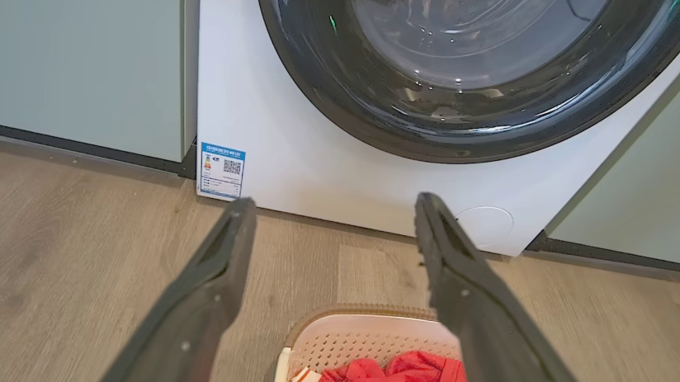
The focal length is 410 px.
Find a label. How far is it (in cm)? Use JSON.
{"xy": [221, 158], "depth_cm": 62.5}
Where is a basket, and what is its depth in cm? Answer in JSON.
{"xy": [353, 332], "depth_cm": 48.3}
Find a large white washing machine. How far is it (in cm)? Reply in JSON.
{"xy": [460, 16], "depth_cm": 48.2}
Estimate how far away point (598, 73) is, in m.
0.475
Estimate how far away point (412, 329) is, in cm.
49.0
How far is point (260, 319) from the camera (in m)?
0.578
